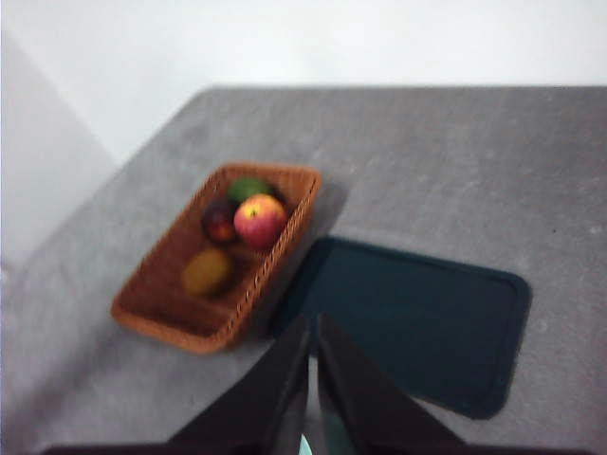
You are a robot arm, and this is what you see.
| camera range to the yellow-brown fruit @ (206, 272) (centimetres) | 55.8 |
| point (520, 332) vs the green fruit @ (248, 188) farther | green fruit @ (248, 188) |
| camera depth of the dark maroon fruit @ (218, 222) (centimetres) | 59.0 |
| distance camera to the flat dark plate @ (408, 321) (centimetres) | 47.2 |
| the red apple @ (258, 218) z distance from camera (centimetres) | 55.0 |
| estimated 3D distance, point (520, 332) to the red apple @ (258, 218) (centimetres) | 32.3 |
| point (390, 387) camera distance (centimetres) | 8.3 |
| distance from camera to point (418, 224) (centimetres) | 56.0 |
